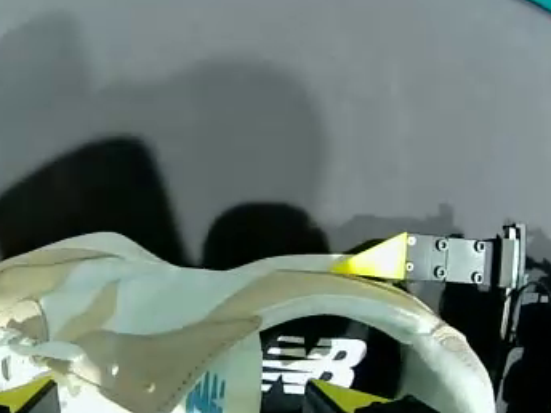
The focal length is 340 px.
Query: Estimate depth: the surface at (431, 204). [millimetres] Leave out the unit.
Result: 201
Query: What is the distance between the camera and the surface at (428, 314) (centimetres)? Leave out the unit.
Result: 10.6
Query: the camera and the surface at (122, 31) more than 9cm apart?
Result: Yep.
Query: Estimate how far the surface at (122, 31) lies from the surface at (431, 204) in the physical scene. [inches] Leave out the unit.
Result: 8.9
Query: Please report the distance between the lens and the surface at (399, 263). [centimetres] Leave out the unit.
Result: 14.0
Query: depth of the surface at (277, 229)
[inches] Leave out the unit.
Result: 7.5
